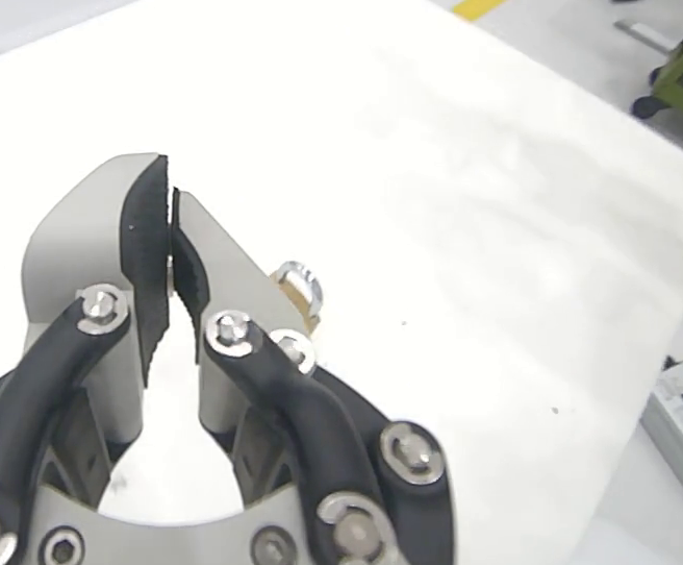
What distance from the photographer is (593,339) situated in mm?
455

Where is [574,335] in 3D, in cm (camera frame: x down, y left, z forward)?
(3.7, -17.2, 45.0)

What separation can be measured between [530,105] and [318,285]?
40.0 cm

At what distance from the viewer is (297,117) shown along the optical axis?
47.6 centimetres

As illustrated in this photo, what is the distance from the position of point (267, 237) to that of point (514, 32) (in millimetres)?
2018

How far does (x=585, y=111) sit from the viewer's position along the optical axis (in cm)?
61.7

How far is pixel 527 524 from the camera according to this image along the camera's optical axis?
0.363 meters

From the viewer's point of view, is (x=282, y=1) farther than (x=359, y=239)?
Yes

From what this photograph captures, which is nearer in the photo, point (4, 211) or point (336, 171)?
point (4, 211)

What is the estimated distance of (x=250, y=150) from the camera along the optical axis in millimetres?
437

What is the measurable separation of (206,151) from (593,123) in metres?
0.432

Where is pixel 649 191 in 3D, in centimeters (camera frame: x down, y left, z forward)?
(-9.3, -29.8, 57.5)

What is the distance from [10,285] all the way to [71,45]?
277 mm

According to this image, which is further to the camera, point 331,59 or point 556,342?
point 331,59

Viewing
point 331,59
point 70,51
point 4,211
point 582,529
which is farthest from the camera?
point 331,59

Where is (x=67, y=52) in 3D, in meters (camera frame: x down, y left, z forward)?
(-0.227, 0.264, 0.421)

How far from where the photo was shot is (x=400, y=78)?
553 mm

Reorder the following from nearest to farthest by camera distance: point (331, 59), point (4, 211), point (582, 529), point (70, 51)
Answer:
point (4, 211)
point (582, 529)
point (70, 51)
point (331, 59)

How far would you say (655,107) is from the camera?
1.897 metres

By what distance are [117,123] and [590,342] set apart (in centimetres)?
42.3

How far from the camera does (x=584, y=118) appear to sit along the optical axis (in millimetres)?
608

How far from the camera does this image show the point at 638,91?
2090 millimetres

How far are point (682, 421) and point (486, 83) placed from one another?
0.915 meters
